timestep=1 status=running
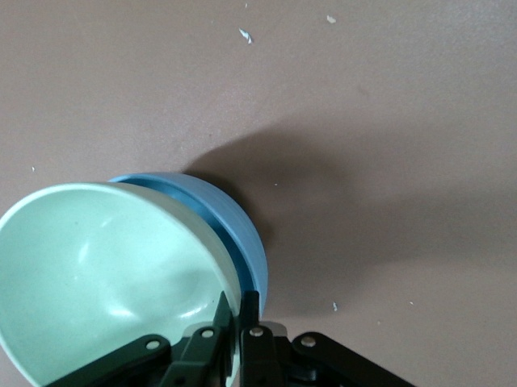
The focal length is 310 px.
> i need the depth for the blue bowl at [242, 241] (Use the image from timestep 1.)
Around 17.7 cm
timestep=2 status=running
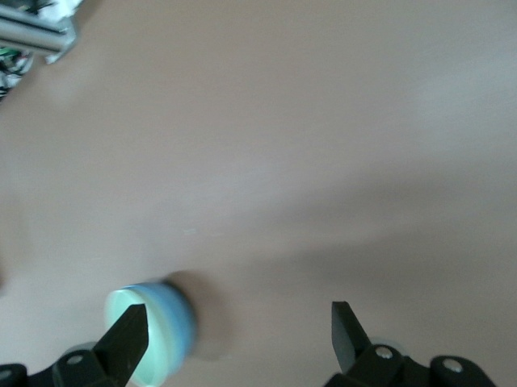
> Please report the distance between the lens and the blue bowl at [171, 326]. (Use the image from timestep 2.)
Around 40.1 cm
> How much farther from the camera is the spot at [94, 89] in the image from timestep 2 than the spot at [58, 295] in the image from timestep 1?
29.2 cm
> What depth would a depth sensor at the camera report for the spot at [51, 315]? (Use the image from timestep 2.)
Around 68.8 cm
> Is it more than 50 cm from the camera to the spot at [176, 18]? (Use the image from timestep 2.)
Nope
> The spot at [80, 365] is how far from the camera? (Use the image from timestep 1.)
Around 18.1 cm
